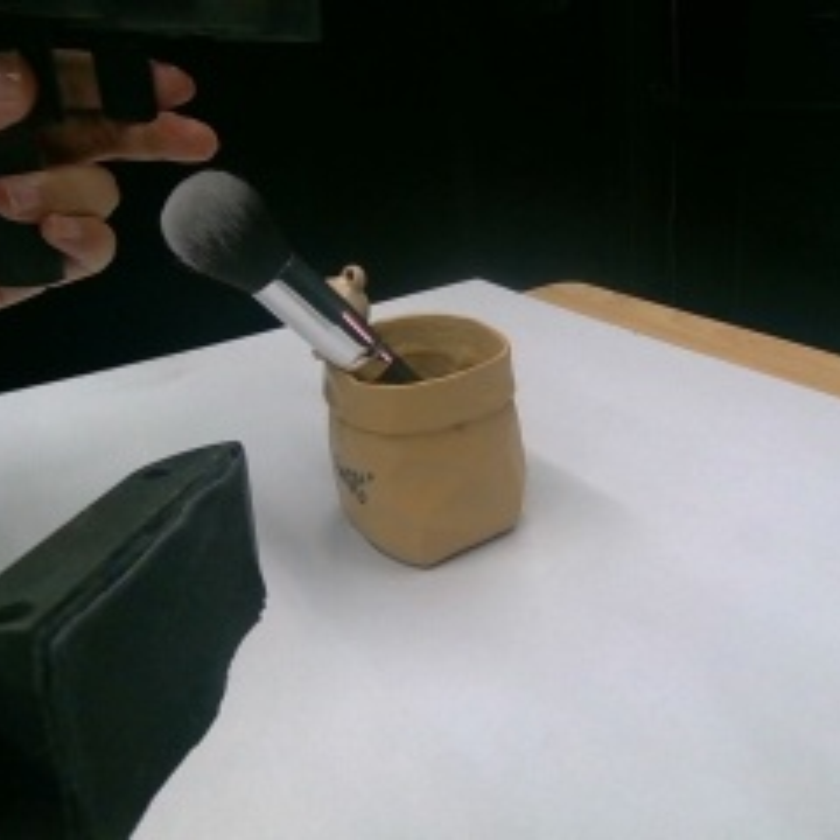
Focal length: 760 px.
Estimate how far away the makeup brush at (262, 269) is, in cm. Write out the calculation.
Actual size ≈ 8.9 cm
Edge pixels: (178, 185), (366, 373)
Size in the image = √((366 − 178)² + (373 − 185)²) = 266 px
Depth = focal length × actual size ÷ size in the image = 760 × 8.9 ÷ 266 = 25.4 cm
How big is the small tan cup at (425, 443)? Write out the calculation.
Actual size ≈ 10.4 cm
Edge pixels: (409, 316), (441, 559)
Size in the image = √((441 − 409)² + (559 − 316)²) = 245 px
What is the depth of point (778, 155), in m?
1.418
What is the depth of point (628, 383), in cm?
44.4
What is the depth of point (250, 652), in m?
0.253
